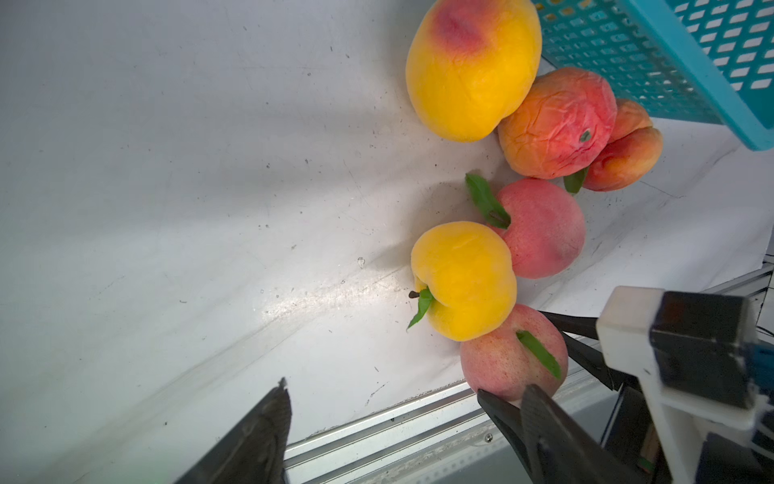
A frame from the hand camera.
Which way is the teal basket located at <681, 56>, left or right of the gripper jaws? Right, I think.
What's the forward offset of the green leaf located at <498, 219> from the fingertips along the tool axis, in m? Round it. 0.13m or so.
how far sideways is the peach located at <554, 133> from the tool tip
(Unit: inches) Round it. Close to 4in right.
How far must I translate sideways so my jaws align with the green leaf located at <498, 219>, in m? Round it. Looks like 0.08m right.
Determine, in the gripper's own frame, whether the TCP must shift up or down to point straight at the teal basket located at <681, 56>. Shift up.
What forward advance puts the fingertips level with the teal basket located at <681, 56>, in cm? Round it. About 10cm, forward only.
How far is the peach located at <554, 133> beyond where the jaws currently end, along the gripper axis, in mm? Approx. 119mm.
